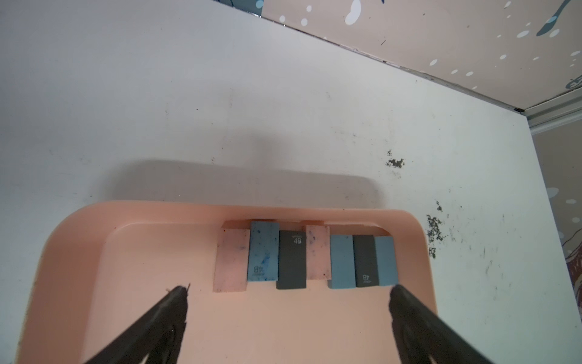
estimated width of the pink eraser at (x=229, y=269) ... 2.4 centimetres
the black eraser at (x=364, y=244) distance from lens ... 20.1 centimetres
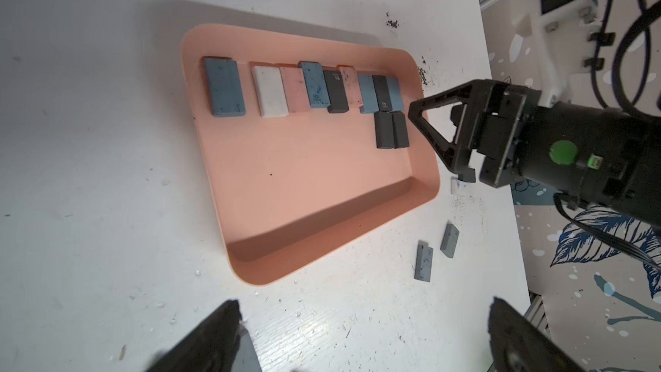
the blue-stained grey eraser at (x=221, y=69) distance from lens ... 21.5 centimetres
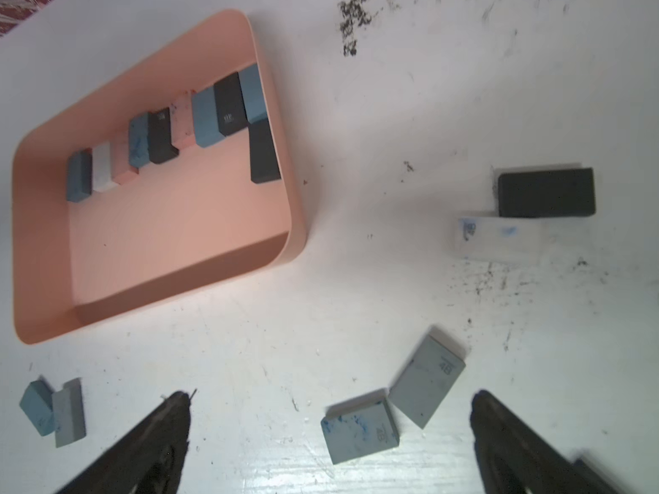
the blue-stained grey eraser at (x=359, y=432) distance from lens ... 17.7 centimetres
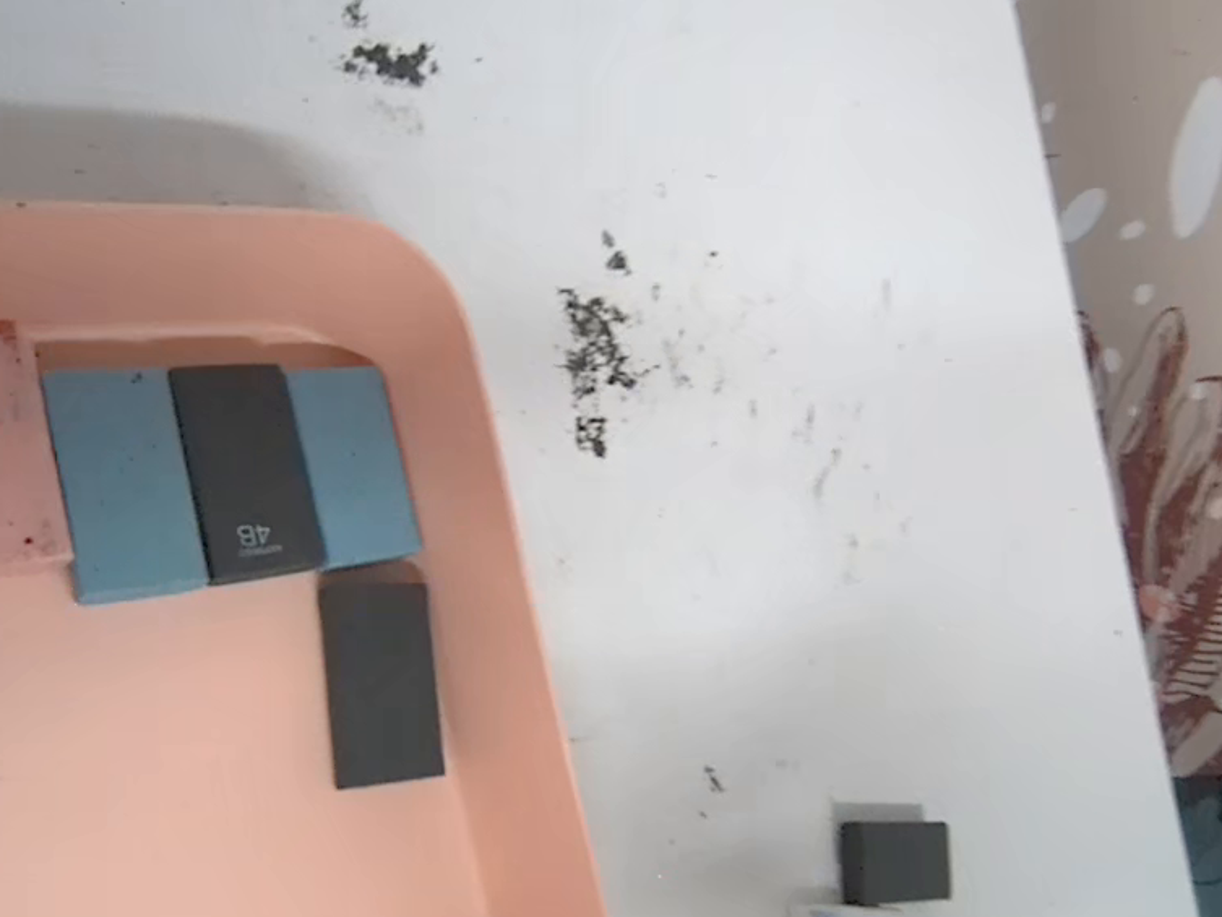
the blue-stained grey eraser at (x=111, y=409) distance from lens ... 22.8 centimetres
